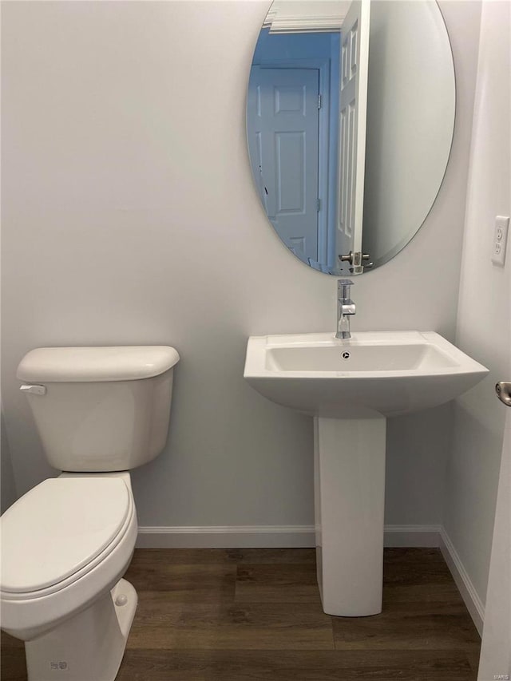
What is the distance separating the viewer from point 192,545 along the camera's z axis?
78.0 inches

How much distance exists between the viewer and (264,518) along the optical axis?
1953 mm

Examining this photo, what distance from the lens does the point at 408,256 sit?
1706 millimetres

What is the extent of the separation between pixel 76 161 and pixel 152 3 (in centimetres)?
48

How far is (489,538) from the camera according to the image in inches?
60.7

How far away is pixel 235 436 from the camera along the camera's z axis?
1876 millimetres

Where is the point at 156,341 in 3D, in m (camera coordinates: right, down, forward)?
(-0.32, 0.00, 1.78)

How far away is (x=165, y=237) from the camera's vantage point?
1.69 m

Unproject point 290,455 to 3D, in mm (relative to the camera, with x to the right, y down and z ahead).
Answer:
(118, 391, 1890)

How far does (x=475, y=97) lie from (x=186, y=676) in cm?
178

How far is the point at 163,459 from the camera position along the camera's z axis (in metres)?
1.89

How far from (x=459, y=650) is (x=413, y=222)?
122cm

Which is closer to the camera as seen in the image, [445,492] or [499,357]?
[499,357]

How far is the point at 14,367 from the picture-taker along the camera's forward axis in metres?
1.81

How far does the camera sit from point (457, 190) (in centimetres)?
165

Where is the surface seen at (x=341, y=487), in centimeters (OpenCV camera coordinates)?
(24, 42, 158)

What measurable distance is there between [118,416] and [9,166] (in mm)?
806

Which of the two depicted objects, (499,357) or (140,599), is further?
(140,599)

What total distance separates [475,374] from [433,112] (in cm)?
78

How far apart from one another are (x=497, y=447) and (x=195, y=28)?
4.65ft
